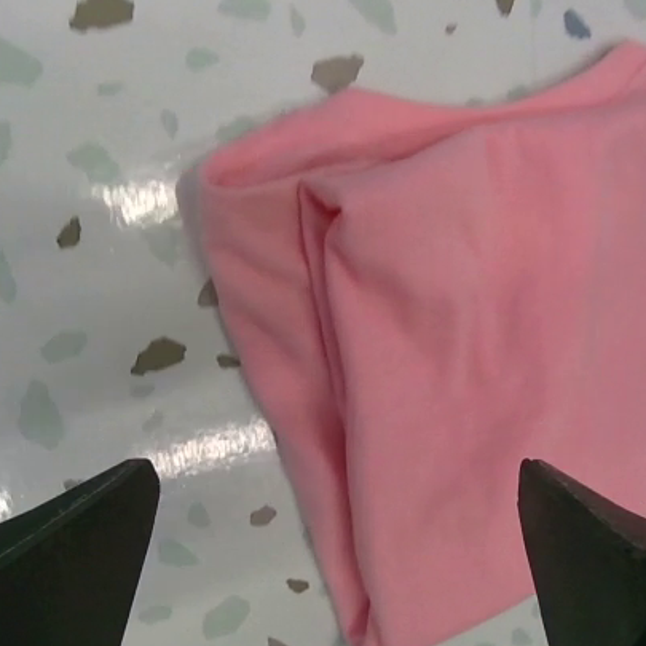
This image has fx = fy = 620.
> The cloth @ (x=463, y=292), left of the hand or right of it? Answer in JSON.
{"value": "right"}
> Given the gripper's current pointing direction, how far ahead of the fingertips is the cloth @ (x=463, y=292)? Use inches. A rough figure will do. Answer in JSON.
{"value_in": 4}
